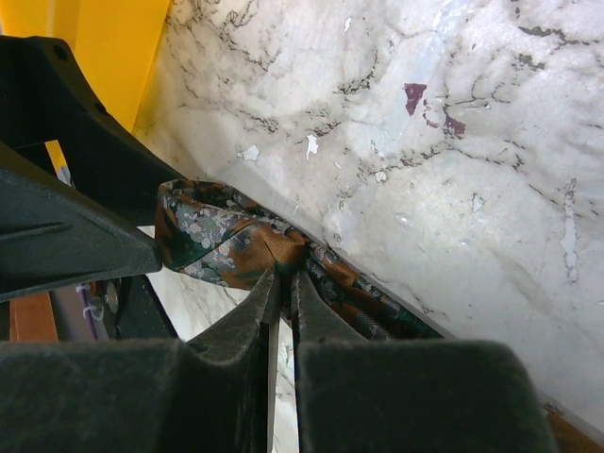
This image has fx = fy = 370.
Q: The spot at (x=449, y=59) closer than 20 cm to the lens? Return JSON.
A: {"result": true}
Q: how far past the spot at (x=484, y=222) is the spot at (x=98, y=261), depth-wise
Report lengths in centimeters. Return JSON.
A: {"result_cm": 4.4}
Q: Can you see whether the spot at (x=579, y=130) or the spot at (x=55, y=267) is farther from the camera? Return JSON.
A: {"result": "spot at (x=55, y=267)"}
Q: The spot at (x=461, y=179) further away than the spot at (x=575, y=124)? Return JSON.
A: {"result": true}
